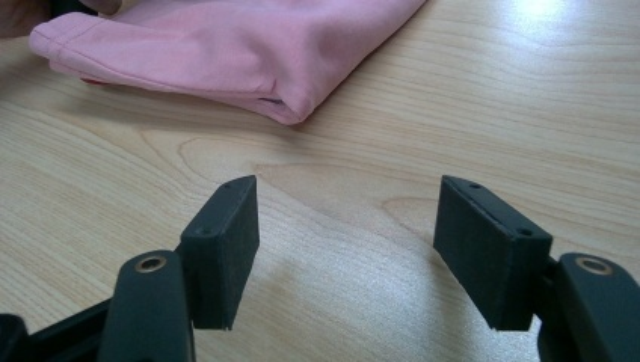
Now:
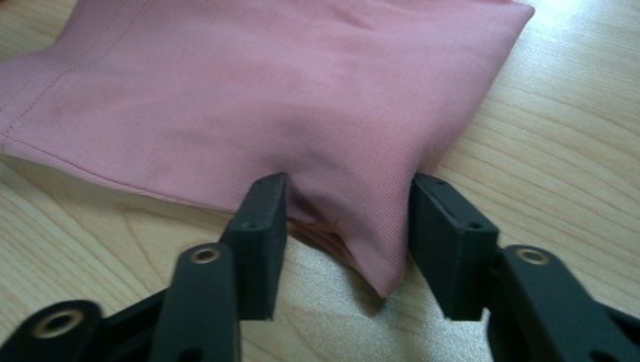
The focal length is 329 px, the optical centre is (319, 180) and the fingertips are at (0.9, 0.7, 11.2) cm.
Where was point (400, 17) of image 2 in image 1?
out of view
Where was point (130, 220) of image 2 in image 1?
[144, 135]
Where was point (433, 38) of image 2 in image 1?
out of view
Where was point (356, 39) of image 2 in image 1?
out of view
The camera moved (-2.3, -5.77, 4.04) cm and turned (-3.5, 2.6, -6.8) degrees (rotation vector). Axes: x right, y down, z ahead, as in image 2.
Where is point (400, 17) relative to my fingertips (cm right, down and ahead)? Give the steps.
Same point in image 1: out of view, so can't triangulate
Estimated depth ≈ 14.8 cm
Right of the camera = (x - centre x) · depth / focal length = (400 - 319) · 14.8 / 329 = 3.6 cm
Down from the camera = (y - centre y) · depth / focal length = (17 - 180) · 14.8 / 329 = -7.3 cm
From the fingertips = (right, down, depth) - fingertips = (3.6, -7.3, 14.8) - (0.9, 0.7, 11.2) = (2.7, -8.0, 3.6) cm
Between the fingers? no
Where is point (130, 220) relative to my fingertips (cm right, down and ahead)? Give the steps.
Same point in image 1: (144, 135)
Lens distortion: small
Corrected for the turn = (144, 135) rotated by (3.5, -2.6, 6.8) degrees = (130, 91)
Parallax in y = 91 - 220 = -129 px
Pixels from centre = 91 - 180 = -89 px
Depth = (focal length · move down - pixels from centre · move ahead) / parallax = (329 · (-5.77) - (-89) · 4.04) / (-129) = (-1898.33 - (-359.56)) / (-129) = -1538.77 / (-129) = 11.9 cm
Right of the camera = (x - centre x) · depth / focal length = (130 - 319) · 11.9 / 329 = -6.8 cm
Down from the camera = (y - centre y) · depth / focal length = (220 - 180) · 11.9 / 329 = 1.4 cm
From the fingertips = (right, down, depth) - fingertips = (-6.8, 1.4, 11.9) - (0.9, 0.7, 11.2) = (-7.7, 0.7, 0.7) cm
Between the fingers? no
